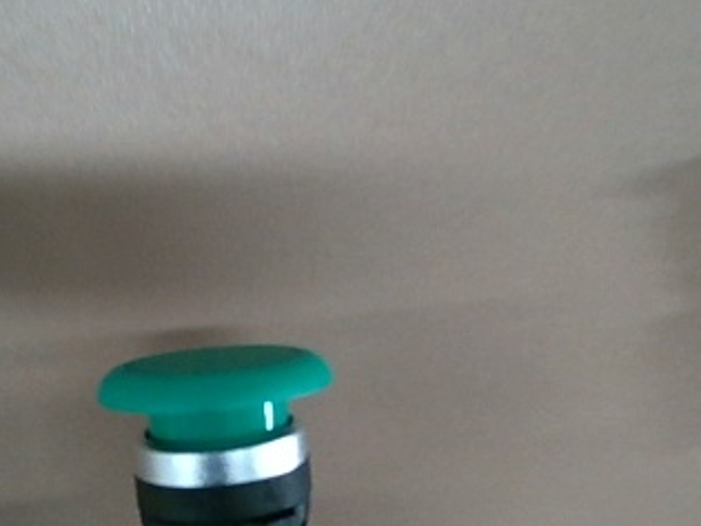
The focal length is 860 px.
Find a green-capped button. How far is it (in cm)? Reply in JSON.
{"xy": [216, 396], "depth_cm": 13.7}
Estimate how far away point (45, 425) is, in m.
0.20
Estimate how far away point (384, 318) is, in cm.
20.6
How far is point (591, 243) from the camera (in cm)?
21.1
